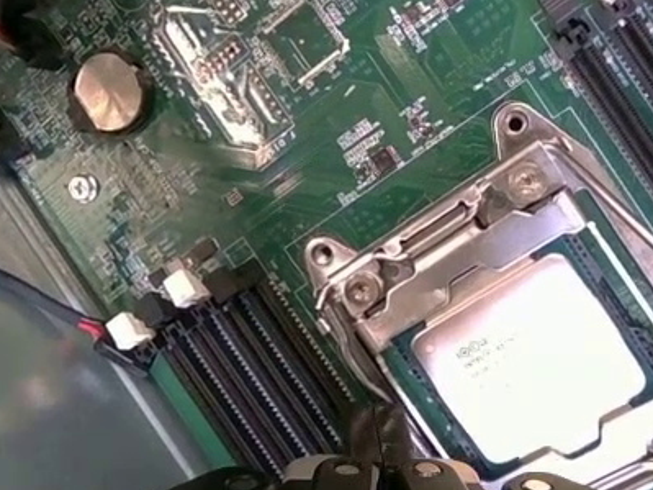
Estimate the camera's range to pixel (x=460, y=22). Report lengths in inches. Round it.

6 inches

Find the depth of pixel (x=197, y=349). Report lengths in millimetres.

175 millimetres

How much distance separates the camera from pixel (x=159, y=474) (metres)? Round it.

0.17 metres

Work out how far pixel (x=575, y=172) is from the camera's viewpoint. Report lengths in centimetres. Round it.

14 centimetres

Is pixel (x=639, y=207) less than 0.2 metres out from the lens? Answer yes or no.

yes

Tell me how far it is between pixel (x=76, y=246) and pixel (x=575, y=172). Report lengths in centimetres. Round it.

13 centimetres

